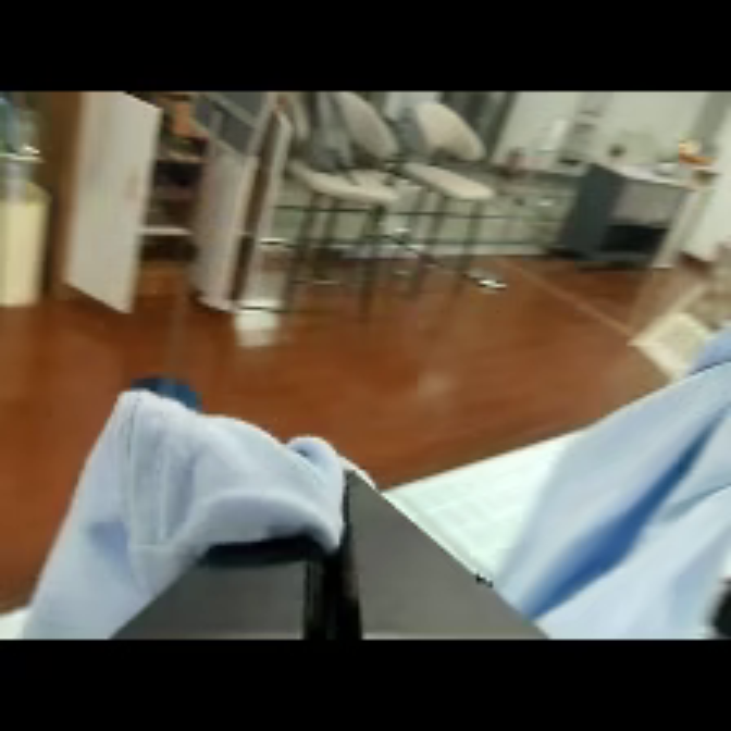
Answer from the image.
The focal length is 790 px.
Of the spot at column 171, row 128 and the spot at column 419, row 125, the more distant from the viewpoint is the spot at column 419, row 125.
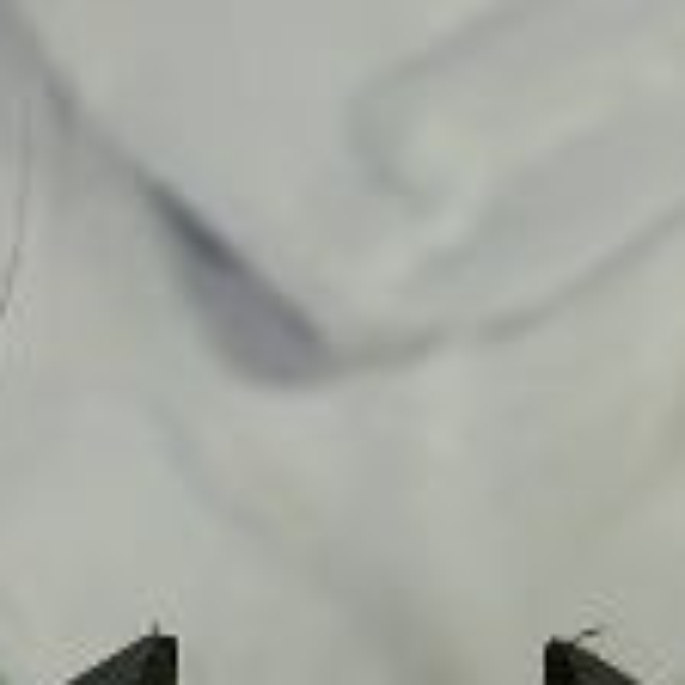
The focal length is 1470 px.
Of the spot at column 449, row 113 and the spot at column 516, row 473, the more distant from the viewpoint is the spot at column 516, row 473.
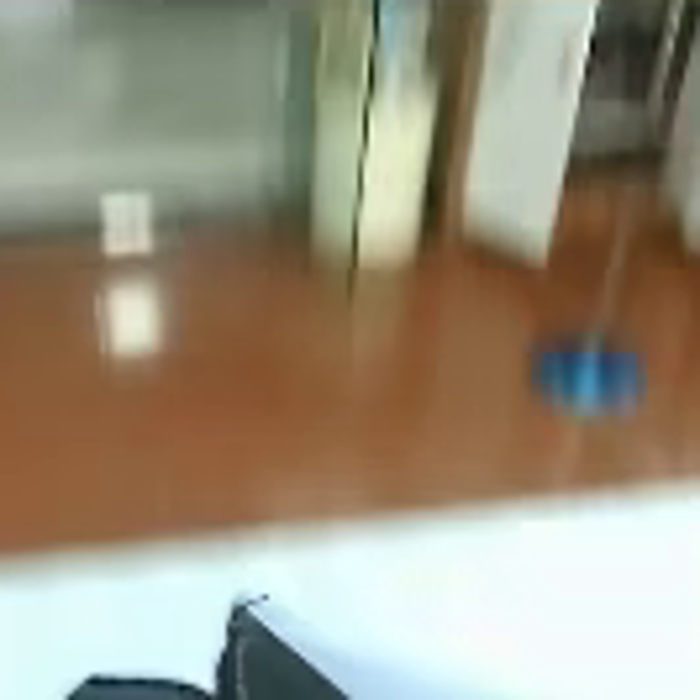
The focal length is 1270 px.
Of the spot at column 507, row 28 and the spot at column 207, row 623, the more distant from the viewpoint is the spot at column 507, row 28.
